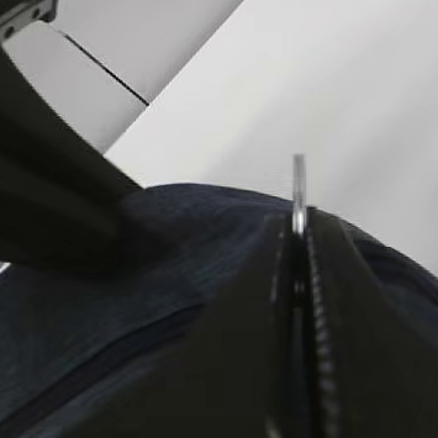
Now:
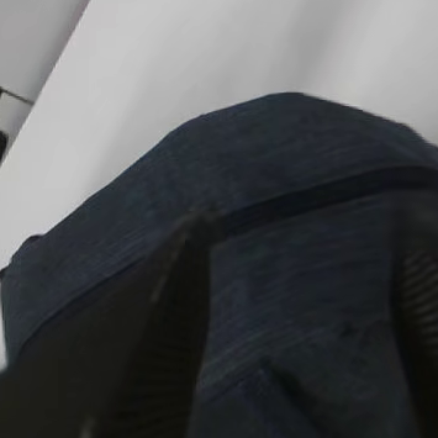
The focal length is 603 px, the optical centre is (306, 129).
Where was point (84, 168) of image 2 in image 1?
[173, 178]
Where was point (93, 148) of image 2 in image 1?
[188, 159]
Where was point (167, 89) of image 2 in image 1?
[279, 113]
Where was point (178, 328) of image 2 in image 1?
on the gripper
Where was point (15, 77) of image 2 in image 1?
[141, 72]
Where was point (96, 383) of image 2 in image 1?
on the gripper
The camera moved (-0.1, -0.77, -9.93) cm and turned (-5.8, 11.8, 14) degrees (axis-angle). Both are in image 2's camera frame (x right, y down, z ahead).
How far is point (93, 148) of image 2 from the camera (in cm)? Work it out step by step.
Match in image 1: (188, 159)
Lens distortion: small
With the camera's turn undone = (188, 159) rotated by (5.8, -11.8, -14) degrees = (57, 143)
Shift in x = 57 − 93 = -36 px
Pixels from centre = 57 − 306 = -249 px
Depth = (focal length × move right − pixels from centre × move ahead) / shift = (603 × (-0.1) − (-249) × (-9.93)) / (-36) = (-60.3 − 2472.57) / (-36) = -2532.87 / (-36) = 70.4 cm
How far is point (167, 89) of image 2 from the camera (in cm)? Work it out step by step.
Match in image 1: (279, 113)
Lens distortion: small
With the camera's turn undone = (279, 113) rotated by (5.8, -11.8, -14) degrees = (141, 73)
Shift in x = 141 − 167 = -26 px
Pixels from centre = 141 − 306 = -165 px
Depth = (focal length × move right − pixels from centre × move ahead) / shift = (603 × (-0.1) − (-165) × (-9.93)) / (-26) = (-60.3 − 1638.45) / (-26) = -1698.75 / (-26) = 65.3 cm
